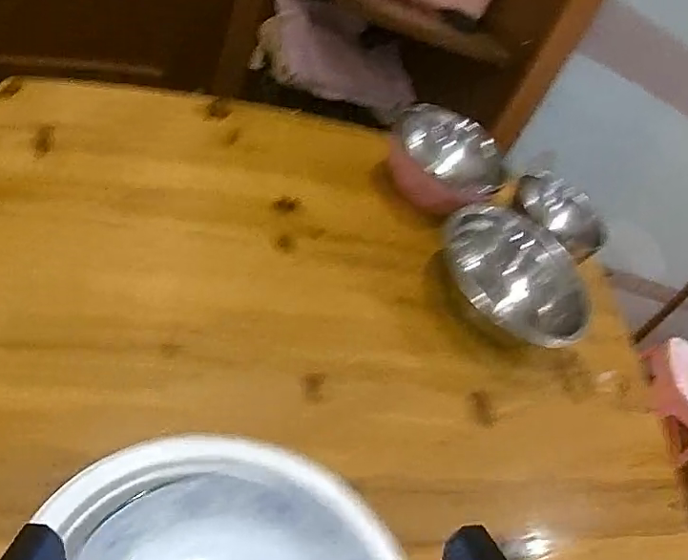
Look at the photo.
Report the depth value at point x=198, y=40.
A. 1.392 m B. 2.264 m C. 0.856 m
A

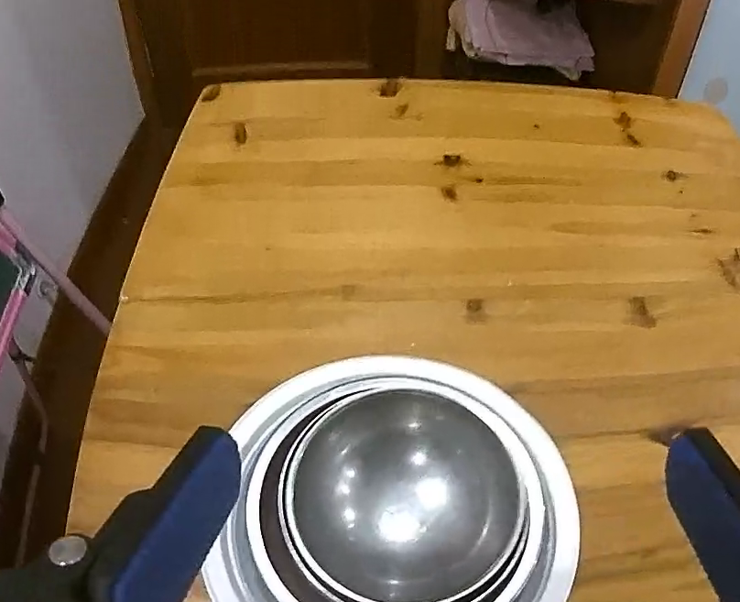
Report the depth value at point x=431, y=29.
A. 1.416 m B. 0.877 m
A

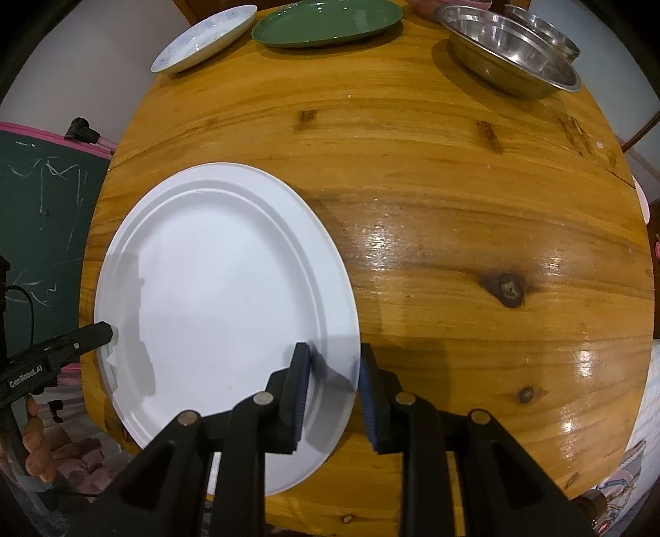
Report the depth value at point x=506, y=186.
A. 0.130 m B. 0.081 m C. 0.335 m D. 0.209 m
A

